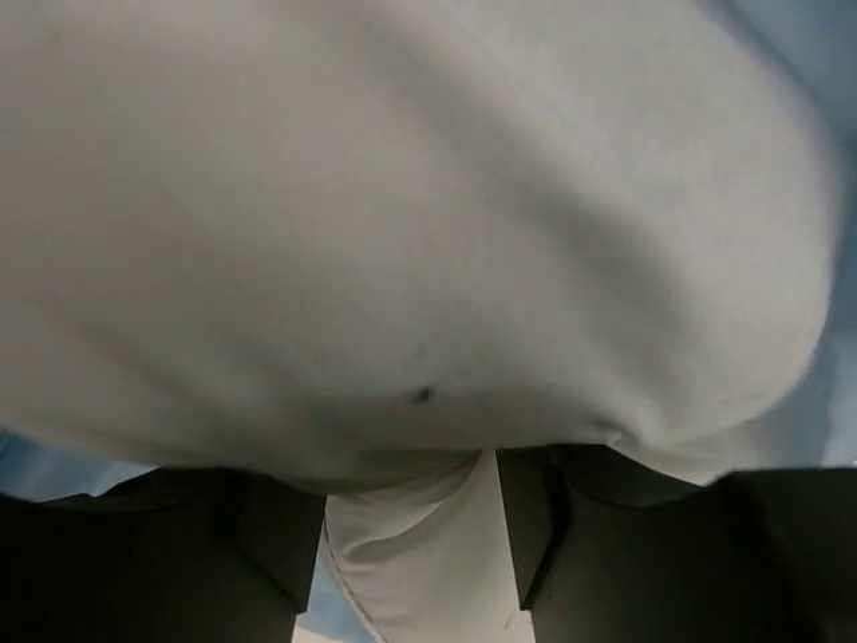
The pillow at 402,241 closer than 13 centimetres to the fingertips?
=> Yes
